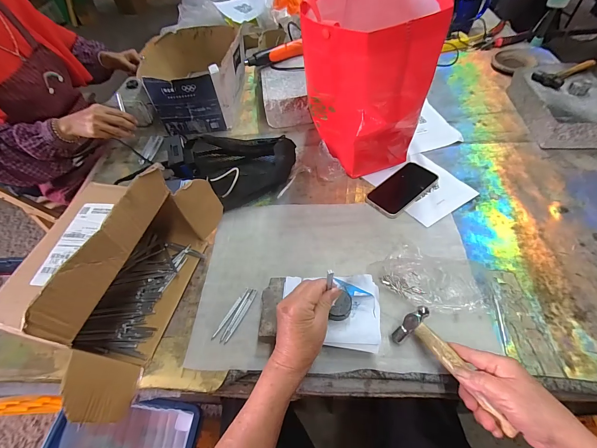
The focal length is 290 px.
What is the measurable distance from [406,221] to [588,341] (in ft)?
0.948

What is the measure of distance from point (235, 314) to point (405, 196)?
377mm

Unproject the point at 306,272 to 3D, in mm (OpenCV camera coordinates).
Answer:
(14, 82, 485)

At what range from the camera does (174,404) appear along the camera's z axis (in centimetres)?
54.8

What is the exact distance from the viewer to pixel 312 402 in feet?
2.698

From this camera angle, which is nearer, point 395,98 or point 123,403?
point 123,403

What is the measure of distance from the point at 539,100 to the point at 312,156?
49.6cm

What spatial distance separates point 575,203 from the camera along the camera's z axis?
51.9cm

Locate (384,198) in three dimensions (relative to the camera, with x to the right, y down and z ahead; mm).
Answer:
(167, -50, 557)

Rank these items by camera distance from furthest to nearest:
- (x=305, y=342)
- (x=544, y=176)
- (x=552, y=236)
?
(x=544, y=176), (x=552, y=236), (x=305, y=342)

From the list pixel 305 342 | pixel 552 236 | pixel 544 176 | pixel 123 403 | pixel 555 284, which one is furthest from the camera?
pixel 544 176

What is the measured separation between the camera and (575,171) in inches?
22.25

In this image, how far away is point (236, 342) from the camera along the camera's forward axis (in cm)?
42.8

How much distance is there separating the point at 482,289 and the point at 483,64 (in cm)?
70.5

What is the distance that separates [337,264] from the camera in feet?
1.607

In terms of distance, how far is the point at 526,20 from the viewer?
1530 mm

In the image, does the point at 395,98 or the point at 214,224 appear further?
the point at 214,224

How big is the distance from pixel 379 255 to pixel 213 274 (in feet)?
0.942

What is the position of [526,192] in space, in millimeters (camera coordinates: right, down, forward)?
(432, -60, 544)

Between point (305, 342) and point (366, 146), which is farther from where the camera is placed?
point (366, 146)

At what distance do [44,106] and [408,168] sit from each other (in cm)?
91.7

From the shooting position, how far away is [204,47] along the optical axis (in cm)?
81.1

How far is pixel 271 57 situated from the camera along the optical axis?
0.718m
